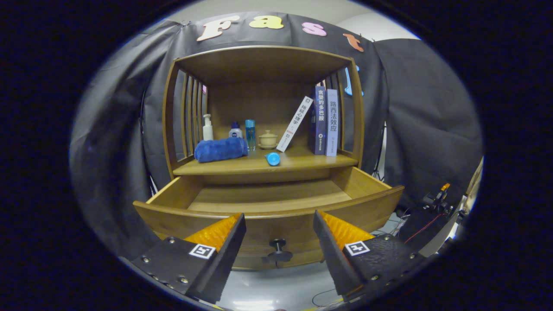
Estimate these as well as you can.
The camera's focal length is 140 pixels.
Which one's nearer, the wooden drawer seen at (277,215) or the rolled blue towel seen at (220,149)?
the wooden drawer
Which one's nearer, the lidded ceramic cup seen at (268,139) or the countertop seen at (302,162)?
the countertop
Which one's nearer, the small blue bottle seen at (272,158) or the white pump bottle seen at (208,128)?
the small blue bottle
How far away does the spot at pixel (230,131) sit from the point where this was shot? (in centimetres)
approx. 58.0 centimetres
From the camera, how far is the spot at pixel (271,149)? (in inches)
approx. 22.8 inches
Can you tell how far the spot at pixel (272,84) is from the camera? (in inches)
approx. 23.2 inches
